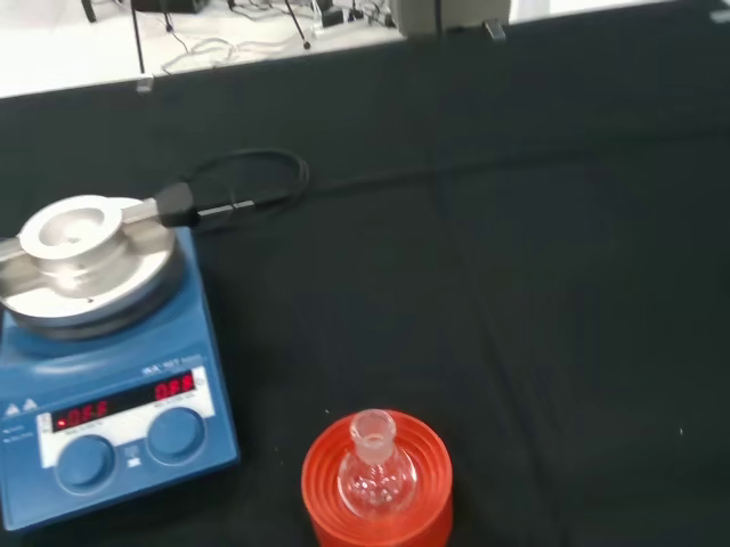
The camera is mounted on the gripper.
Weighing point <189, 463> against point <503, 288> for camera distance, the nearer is point <189, 463>.
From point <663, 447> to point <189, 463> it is 12.9 in.
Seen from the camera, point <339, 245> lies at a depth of 26.6 in.
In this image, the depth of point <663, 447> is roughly 19.2 in.
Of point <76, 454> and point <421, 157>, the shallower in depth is point <76, 454>.
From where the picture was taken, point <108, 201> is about 22.4 in away.
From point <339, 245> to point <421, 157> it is 6.5 in.
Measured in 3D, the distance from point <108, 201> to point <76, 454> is 8.0 in.
